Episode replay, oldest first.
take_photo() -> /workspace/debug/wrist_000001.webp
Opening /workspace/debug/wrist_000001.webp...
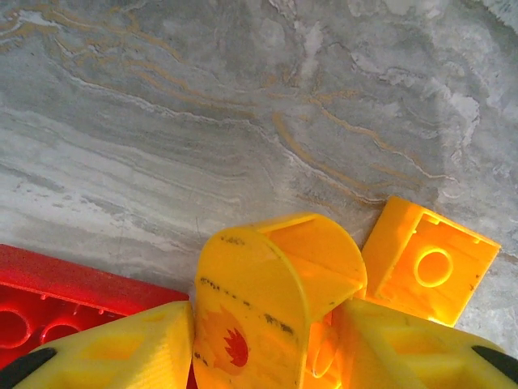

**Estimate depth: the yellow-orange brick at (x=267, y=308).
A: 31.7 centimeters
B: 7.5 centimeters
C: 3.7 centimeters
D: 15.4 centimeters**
B: 7.5 centimeters

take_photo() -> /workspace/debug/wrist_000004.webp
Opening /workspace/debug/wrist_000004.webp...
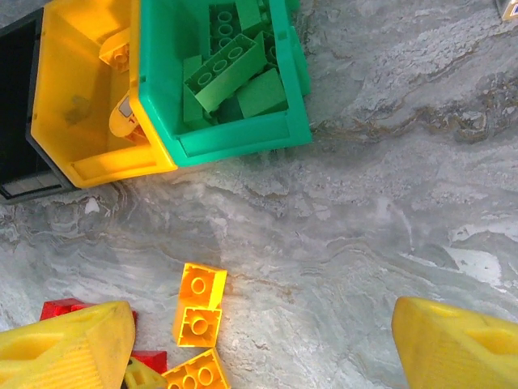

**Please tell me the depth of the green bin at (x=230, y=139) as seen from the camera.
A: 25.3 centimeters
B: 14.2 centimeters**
A: 25.3 centimeters

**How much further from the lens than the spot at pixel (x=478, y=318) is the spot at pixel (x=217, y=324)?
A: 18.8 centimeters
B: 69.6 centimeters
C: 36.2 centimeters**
A: 18.8 centimeters

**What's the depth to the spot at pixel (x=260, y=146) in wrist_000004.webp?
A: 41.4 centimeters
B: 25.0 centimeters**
B: 25.0 centimeters

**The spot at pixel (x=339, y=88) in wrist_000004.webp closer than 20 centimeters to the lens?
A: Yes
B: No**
B: No

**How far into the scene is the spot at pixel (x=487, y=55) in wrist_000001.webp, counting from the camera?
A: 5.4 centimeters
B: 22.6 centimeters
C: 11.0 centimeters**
C: 11.0 centimeters

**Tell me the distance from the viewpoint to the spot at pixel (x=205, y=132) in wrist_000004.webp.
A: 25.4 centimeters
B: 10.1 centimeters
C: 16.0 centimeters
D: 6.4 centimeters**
A: 25.4 centimeters

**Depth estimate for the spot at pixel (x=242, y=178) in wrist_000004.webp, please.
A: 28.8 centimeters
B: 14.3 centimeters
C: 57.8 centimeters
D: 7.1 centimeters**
A: 28.8 centimeters

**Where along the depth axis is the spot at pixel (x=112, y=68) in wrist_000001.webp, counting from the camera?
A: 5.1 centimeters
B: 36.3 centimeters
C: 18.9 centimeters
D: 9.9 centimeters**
D: 9.9 centimeters

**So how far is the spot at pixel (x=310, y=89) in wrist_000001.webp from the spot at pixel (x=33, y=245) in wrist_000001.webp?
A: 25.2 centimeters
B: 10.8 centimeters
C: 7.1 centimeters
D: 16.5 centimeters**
B: 10.8 centimeters

